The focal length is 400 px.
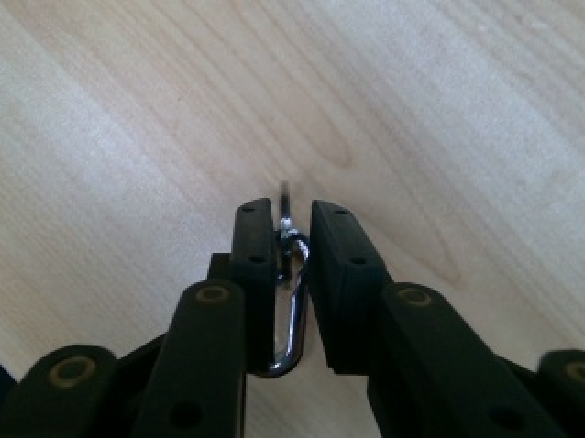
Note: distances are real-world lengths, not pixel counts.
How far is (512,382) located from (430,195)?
0.243ft

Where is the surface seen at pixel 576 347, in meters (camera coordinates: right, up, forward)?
(0.084, -0.038, 0.126)

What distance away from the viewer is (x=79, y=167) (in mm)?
124

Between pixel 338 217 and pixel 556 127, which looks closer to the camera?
pixel 338 217

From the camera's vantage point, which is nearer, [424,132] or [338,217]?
[338,217]

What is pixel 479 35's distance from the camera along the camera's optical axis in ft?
0.385

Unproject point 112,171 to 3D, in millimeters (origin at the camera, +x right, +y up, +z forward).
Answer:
(-58, 15, 124)

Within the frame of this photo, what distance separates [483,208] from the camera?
4.81 inches

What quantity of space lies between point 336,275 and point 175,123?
2.96 inches

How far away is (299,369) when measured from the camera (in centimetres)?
12.9

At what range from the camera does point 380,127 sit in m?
0.121

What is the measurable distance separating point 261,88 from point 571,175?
93 millimetres

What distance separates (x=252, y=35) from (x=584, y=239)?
0.114 m

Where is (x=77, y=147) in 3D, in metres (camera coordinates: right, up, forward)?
(-0.070, 0.023, 0.124)

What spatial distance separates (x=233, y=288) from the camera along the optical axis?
2.91 inches

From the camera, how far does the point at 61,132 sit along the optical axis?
0.123m

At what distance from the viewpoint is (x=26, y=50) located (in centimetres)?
12.1

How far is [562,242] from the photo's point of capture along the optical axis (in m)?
0.123

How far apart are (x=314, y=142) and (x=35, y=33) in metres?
0.096

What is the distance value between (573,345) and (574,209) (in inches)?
1.60
